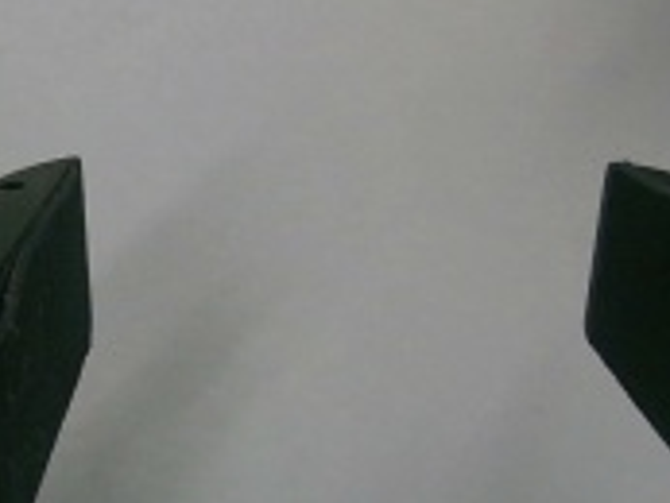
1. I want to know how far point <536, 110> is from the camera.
221 mm
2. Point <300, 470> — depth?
153 mm
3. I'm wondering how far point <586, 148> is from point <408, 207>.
59 mm
